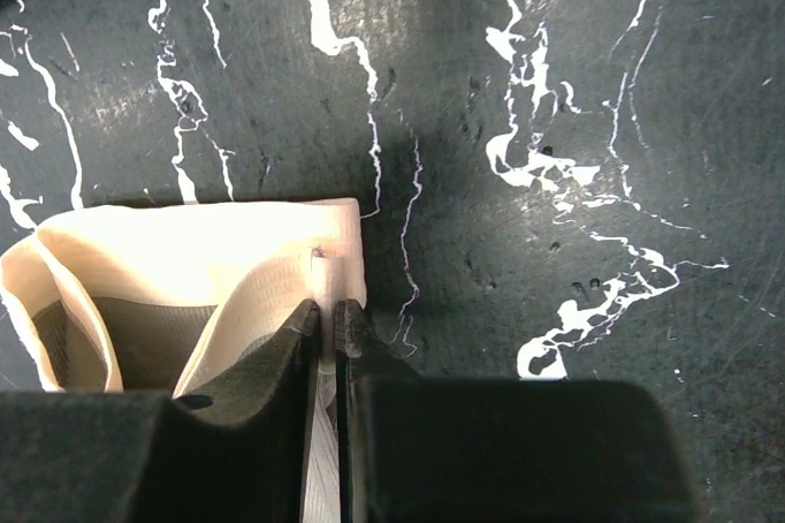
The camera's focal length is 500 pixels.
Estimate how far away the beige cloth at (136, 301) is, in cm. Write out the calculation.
Physical span: about 12.3 cm
Edges: (6, 305), (365, 294)
Span in the image = sqrt((365 - 6)^2 + (305 - 294)^2) = 359 px
Distance = focal length * physical span / span in the image = 500 * 12.3 / 359 = 17.1 cm
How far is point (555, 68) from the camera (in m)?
0.131
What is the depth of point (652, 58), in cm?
12.6
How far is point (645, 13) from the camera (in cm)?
12.2
